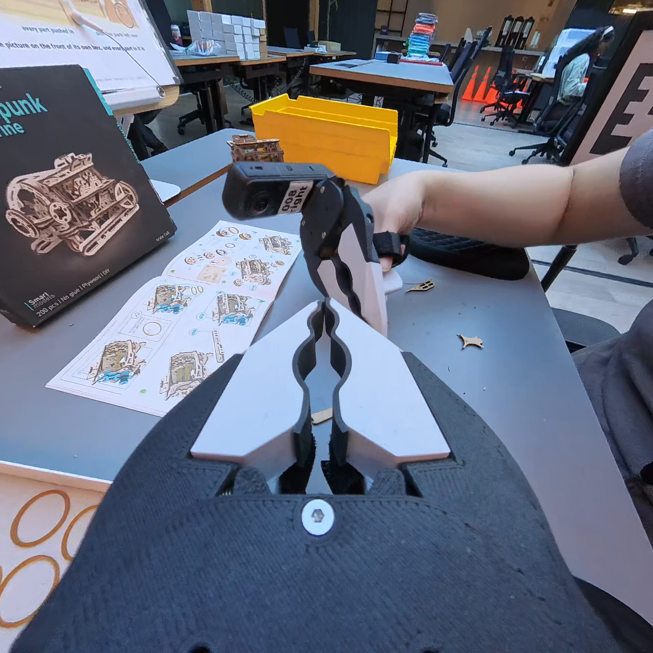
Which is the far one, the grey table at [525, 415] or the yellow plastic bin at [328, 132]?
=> the yellow plastic bin
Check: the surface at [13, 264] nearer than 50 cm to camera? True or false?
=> true
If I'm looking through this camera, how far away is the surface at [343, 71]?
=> 142.8 cm
